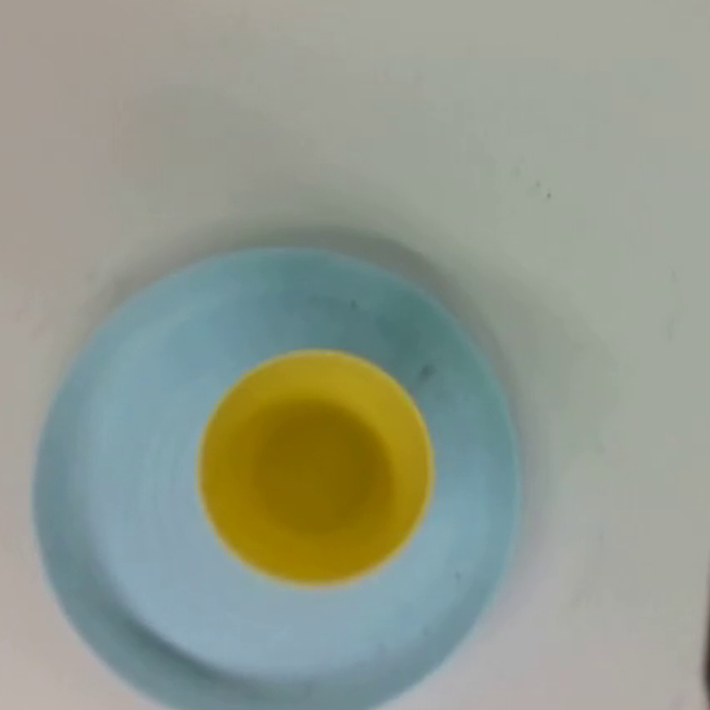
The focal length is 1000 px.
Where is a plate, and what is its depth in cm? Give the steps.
Pixel: (113, 475)
Endpoints: (35, 484), (518, 484)
Apparent size = 518 - 35 = 483 px
True size ≈ 19.4 cm
Distance = focal length · true size / apparent size = 1000 · 19.4 / 483 = 40.2 cm
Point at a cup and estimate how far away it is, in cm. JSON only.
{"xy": [319, 463], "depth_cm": 39.6}
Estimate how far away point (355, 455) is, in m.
0.397
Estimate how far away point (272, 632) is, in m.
0.406
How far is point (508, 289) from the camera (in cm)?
42.8
